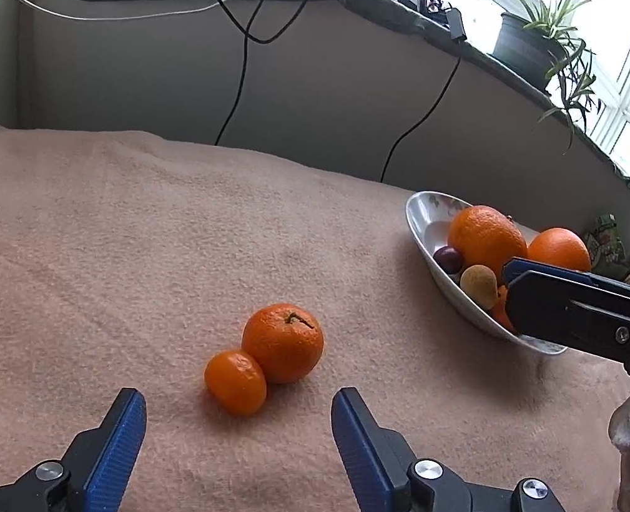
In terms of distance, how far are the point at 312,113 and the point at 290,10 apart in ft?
0.451

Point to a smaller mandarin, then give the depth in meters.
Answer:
[236,382], 0.146 meters

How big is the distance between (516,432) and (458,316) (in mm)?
95

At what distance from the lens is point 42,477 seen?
0.185 ft

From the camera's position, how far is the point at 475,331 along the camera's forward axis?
26.4cm

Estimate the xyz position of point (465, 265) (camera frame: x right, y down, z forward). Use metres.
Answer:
(0.118, 0.005, 0.284)

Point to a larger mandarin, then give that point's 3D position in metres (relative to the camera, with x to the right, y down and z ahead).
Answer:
(283, 343), at (-0.013, 0.037, 0.160)

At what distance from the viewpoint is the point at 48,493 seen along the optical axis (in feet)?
0.172

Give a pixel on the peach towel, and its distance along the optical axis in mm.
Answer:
[28,280], 152 mm

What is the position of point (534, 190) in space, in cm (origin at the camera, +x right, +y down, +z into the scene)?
(44.9, -13.9, 68.1)

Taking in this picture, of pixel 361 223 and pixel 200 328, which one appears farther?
pixel 361 223

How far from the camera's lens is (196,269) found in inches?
8.10

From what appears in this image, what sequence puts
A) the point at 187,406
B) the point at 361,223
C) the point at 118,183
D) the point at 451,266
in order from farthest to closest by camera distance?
the point at 361,223 > the point at 451,266 > the point at 118,183 > the point at 187,406

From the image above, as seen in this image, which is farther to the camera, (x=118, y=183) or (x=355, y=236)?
(x=355, y=236)

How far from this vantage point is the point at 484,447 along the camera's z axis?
183mm

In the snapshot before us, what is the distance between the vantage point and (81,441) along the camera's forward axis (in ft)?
0.239

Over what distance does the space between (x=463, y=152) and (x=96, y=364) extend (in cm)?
58.9

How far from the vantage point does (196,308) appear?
0.185 meters

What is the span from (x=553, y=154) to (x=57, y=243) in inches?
31.20

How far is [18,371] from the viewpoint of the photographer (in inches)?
4.66
